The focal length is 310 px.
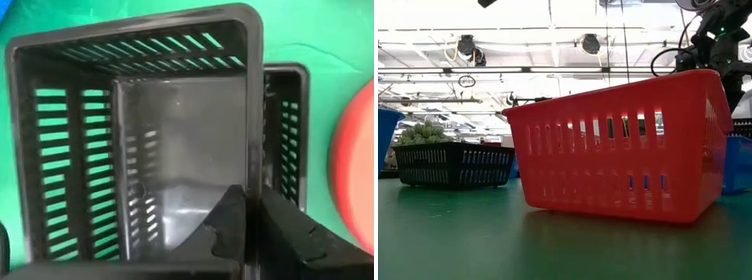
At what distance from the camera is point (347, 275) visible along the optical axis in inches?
1.59

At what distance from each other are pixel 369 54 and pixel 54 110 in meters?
0.186

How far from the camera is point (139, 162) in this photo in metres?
0.182

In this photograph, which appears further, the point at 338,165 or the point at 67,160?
the point at 338,165

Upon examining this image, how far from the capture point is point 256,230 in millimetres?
91

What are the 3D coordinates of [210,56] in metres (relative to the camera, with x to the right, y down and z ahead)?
(0.010, -0.036, 0.133)

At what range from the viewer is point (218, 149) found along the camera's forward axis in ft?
0.533

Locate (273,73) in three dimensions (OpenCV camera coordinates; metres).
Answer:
(0.044, -0.034, 0.155)

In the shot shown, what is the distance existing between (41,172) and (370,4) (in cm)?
20.8

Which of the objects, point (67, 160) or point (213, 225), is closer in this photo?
point (213, 225)

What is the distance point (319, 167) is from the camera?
0.205 meters

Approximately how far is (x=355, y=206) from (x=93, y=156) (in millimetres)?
156

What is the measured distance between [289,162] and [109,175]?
100 mm

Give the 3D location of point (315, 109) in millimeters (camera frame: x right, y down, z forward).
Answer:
(86, -20, 200)

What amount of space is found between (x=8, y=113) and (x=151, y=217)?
157 mm

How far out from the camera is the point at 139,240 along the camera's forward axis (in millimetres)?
185

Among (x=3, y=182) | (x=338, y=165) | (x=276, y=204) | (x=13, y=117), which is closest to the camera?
(x=276, y=204)

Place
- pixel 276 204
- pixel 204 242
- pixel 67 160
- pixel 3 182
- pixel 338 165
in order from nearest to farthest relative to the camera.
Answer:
pixel 204 242, pixel 276 204, pixel 67 160, pixel 338 165, pixel 3 182

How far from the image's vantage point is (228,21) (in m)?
0.097

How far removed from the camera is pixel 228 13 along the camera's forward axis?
3.78 inches

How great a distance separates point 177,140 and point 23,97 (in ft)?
0.244

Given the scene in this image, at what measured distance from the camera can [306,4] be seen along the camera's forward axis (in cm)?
19.2

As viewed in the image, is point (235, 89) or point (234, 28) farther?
point (235, 89)
